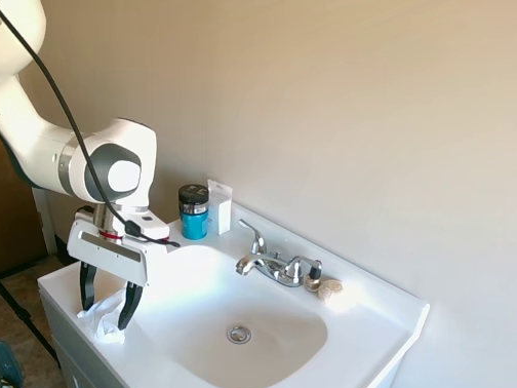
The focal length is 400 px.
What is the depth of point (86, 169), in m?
0.540
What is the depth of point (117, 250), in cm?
68.3
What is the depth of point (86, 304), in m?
0.741
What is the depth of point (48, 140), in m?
0.570
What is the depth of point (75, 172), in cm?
54.6
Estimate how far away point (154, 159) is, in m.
0.664
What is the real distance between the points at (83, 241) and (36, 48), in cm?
36.6
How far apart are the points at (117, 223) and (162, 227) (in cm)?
7.2
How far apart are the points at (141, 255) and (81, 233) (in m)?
0.142
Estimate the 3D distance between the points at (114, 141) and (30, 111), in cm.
11.8
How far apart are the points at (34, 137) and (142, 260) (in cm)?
23.8
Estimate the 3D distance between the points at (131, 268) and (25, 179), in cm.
20.8
